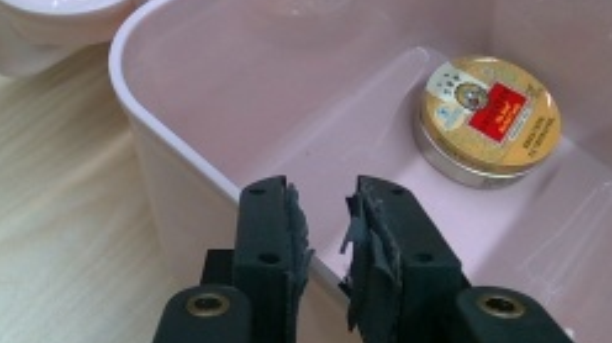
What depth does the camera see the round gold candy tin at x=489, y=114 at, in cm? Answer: Roughly 26.5 centimetres from the viewpoint.
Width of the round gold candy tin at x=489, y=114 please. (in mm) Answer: 67 millimetres
